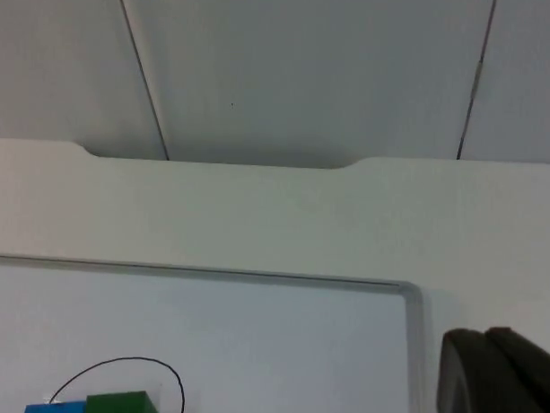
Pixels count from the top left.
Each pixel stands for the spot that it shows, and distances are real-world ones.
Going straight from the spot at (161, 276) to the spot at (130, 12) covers 290 mm.
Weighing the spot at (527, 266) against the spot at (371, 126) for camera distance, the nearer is the spot at (527, 266).
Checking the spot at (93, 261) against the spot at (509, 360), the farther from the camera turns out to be the spot at (93, 261).
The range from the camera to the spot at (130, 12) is 606 mm.
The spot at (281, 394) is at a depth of 484 mm.
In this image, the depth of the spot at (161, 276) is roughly 586 mm.
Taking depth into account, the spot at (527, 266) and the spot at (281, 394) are 287 mm apart.
